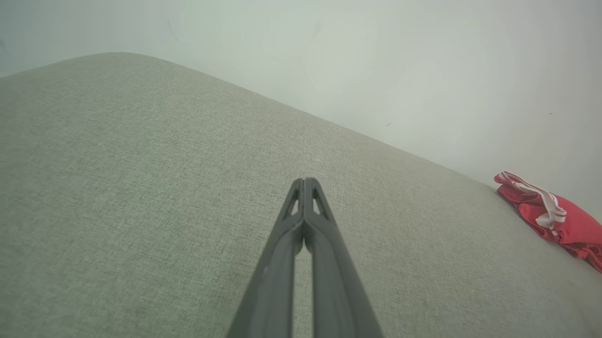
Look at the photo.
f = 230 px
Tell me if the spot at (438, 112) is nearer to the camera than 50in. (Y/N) Y.
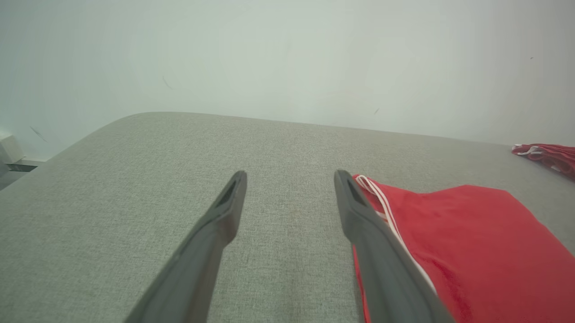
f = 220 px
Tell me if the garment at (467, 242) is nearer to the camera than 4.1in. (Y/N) N.
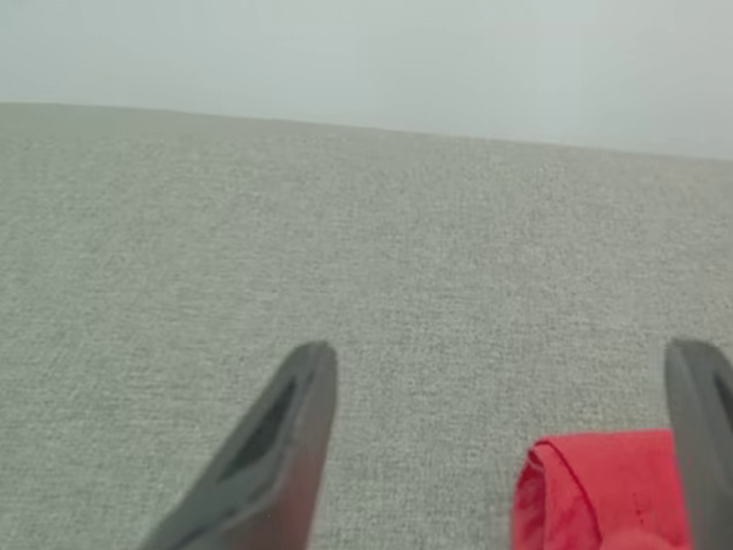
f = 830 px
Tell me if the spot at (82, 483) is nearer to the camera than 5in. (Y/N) N.
